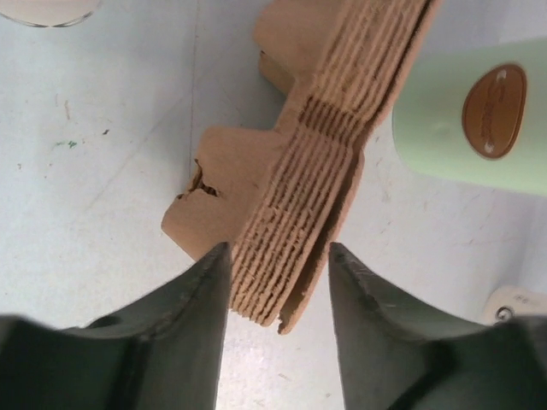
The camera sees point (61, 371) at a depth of 4.2 cm.
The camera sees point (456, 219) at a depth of 36.1 cm.
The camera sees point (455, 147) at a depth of 25.2 cm.
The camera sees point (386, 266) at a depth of 33.0 cm.
